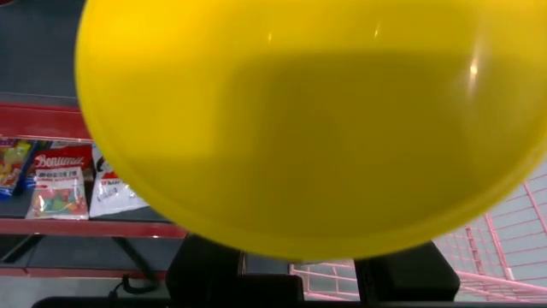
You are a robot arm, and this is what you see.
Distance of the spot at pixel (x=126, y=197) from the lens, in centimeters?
Approximately 64.7 cm
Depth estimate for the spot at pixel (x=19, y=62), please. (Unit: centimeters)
Approximately 30.5 cm
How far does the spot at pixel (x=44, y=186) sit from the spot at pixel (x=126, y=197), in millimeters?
Approximately 180 mm
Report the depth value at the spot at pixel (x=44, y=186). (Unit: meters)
Approximately 0.634 m
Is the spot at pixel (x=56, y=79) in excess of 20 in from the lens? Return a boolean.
False
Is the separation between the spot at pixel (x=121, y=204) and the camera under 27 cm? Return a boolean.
False
